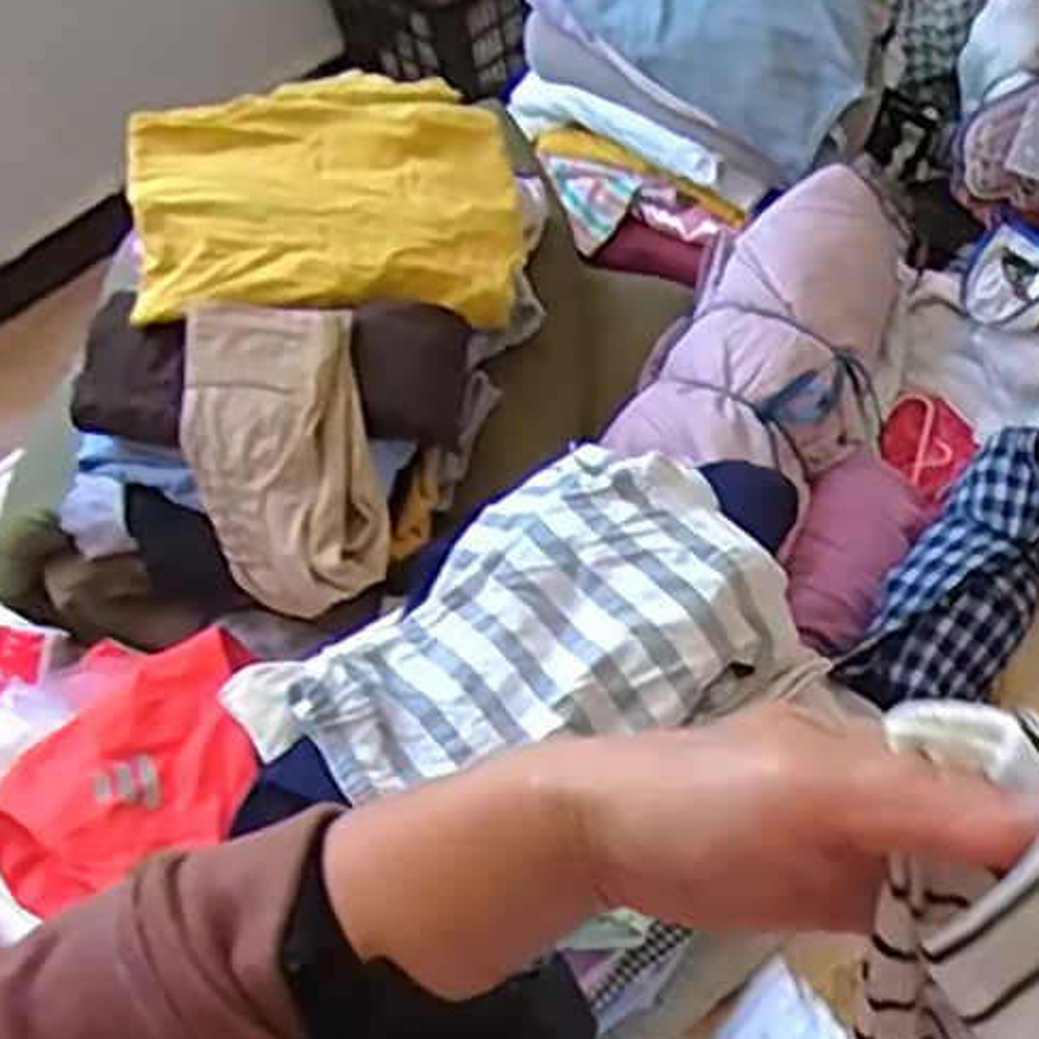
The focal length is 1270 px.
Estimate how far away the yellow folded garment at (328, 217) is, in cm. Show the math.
Edges: (125, 192), (521, 197)
True span ≈ 30.6 cm
Apparent span = √((521 - 125)² + (197 - 192)²) = 396 px
Distance = focal length · true span / apparent span = 1270 · 30.6 / 396 = 98.1 cm
